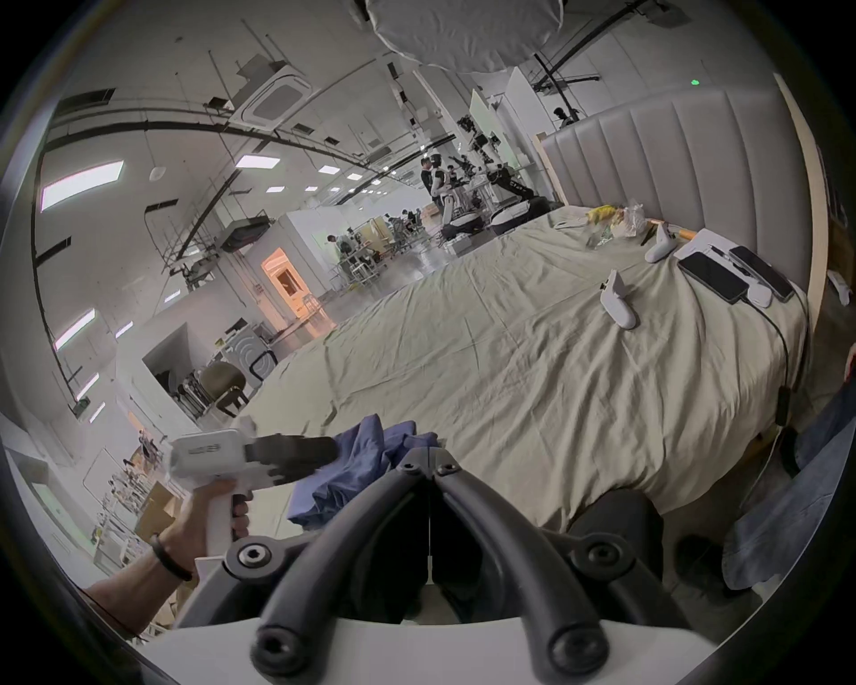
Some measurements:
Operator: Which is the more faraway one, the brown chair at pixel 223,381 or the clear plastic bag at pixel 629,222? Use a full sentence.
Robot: In terms of distance to the camera, between the brown chair at pixel 223,381 and the clear plastic bag at pixel 629,222 the larger belongs to the brown chair.
